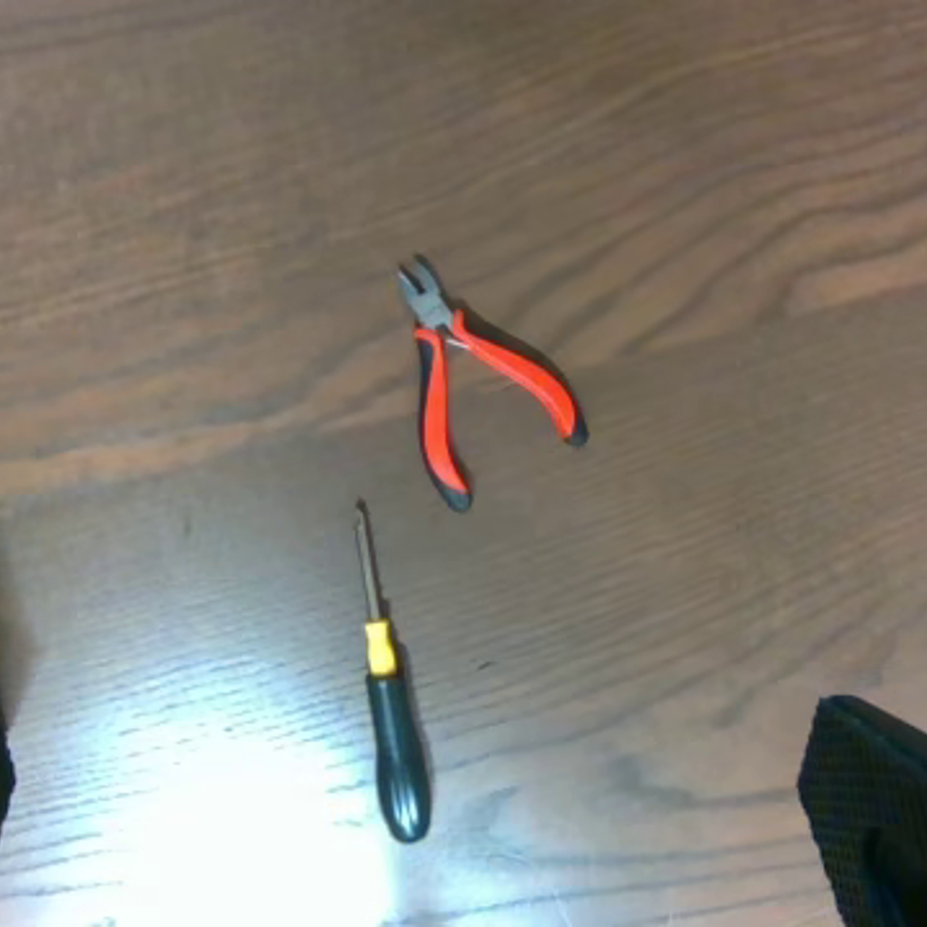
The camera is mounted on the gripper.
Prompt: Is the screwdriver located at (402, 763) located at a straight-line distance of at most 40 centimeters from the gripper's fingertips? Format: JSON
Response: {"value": true}

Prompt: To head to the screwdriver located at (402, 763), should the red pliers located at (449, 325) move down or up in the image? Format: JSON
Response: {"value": "down"}

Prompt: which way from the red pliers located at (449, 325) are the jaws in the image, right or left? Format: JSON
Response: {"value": "left"}

